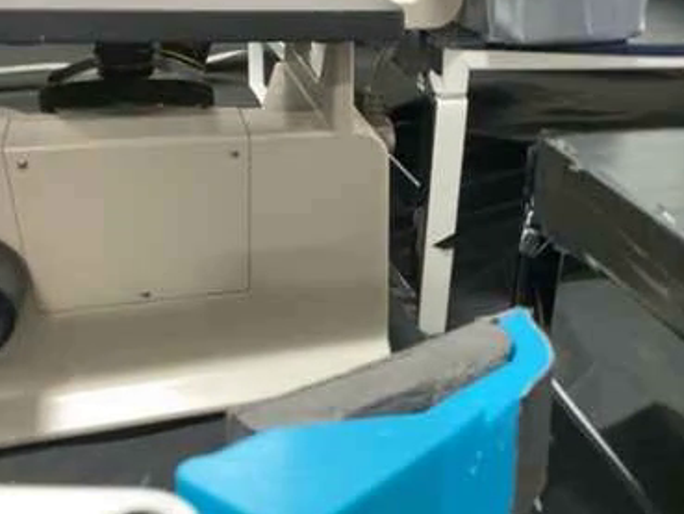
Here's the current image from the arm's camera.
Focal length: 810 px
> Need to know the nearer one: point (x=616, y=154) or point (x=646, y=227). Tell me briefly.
Comparing how far point (x=616, y=154) and point (x=646, y=227) are from the camera, the nearer is point (x=646, y=227).
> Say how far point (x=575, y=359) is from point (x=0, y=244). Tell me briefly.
The 3D distance between point (x=575, y=359) and point (x=0, y=244) comes to 27.1 cm.
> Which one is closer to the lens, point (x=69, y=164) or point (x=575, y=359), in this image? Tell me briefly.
Checking point (x=69, y=164) against point (x=575, y=359), the one with less depth is point (x=69, y=164).
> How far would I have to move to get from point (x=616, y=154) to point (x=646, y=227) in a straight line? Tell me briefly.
Taking depth into account, point (x=616, y=154) and point (x=646, y=227) are 4.6 cm apart.
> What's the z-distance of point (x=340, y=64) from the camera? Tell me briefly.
From where the picture was taken, point (x=340, y=64) is about 34.0 cm away.
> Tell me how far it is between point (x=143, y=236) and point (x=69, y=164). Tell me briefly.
The distance of point (x=143, y=236) from point (x=69, y=164) is about 4.1 cm.
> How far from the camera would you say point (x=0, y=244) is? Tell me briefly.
The z-distance from the camera to point (x=0, y=244) is 33.3 cm.
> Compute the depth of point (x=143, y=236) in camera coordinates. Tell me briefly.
The z-distance from the camera to point (x=143, y=236) is 34.8 cm.
